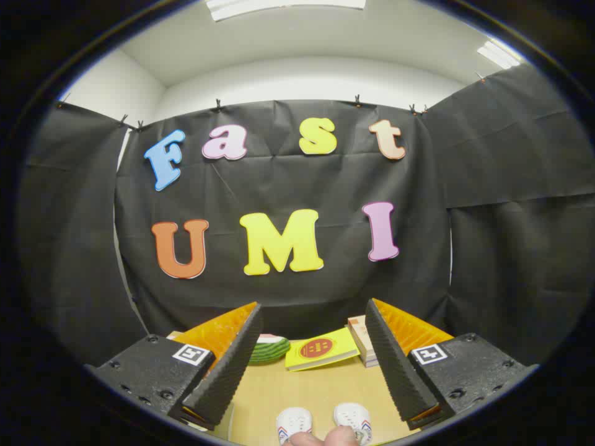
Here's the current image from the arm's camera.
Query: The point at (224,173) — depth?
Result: 31.7 inches
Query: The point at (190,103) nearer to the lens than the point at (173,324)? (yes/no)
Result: no
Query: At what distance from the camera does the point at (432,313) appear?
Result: 32.7 inches
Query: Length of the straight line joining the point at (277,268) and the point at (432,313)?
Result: 36.5 inches
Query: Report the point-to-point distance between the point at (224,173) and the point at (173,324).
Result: 34.6 inches
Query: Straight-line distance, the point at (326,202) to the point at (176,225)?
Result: 26.6 inches
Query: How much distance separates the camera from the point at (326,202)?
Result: 32.9 inches
